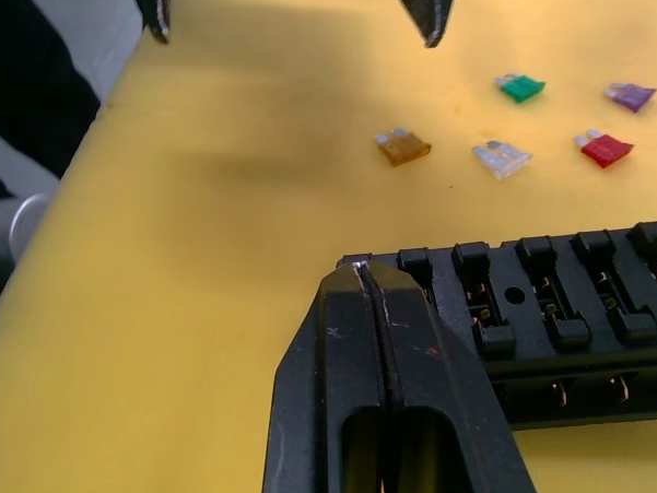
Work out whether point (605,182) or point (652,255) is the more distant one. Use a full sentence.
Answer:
Of point (605,182) and point (652,255), the one sitting further away is point (605,182).
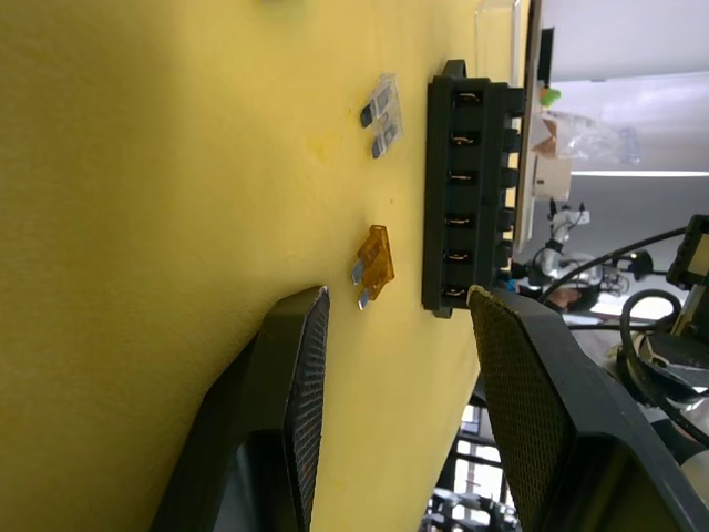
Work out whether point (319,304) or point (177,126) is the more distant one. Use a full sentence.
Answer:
Of point (319,304) and point (177,126), the one sitting further away is point (319,304).
